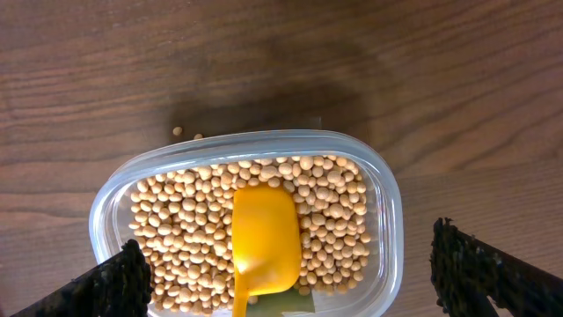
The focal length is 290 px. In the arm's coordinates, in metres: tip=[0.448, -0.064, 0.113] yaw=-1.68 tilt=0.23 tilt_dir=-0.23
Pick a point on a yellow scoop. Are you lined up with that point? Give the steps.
Yellow scoop: at (266, 243)
Where the gripper would land: (275, 198)
Offset right in the image ≈ -0.006 m
Offset up in the image ≈ -0.023 m
Image right, in the arm's axes = (cos(yaw), sin(yaw)) = (cos(-1.68), sin(-1.68)) = (-0.109, -0.994)
Image up, in the arm's axes = (-sin(yaw), cos(yaw)) = (0.994, -0.109)
Move = offset right × image right + offset up × image up = -0.006 × (-0.109, -0.994) + (-0.023) × (0.994, -0.109) = (-0.022, 0.008) m
New position = tip + move = (0.448, -0.064) + (-0.022, 0.008) = (0.426, -0.056) m
Distance to move = √((-0.022)² + 0.008²) = 0.023 m
Lined up (within 0.02 m)? 0.023 ≥ 0.02, so no
